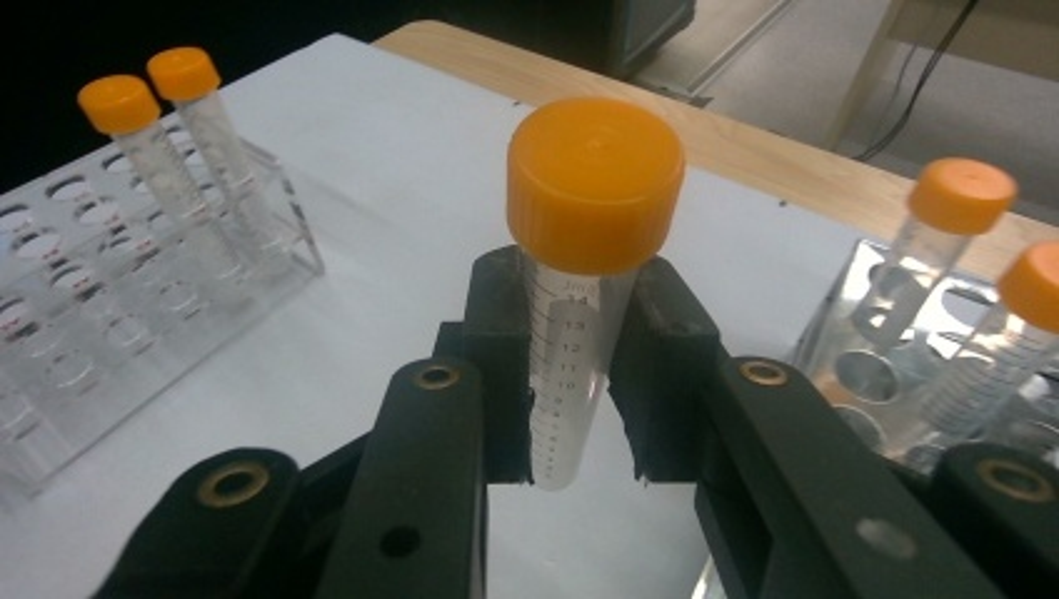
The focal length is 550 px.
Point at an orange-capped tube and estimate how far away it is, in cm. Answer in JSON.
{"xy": [965, 193], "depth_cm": 13.6}
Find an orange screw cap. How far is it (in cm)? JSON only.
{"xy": [593, 150], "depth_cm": 5.9}
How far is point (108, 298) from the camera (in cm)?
22.0
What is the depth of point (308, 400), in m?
0.246
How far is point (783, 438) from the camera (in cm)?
6.1
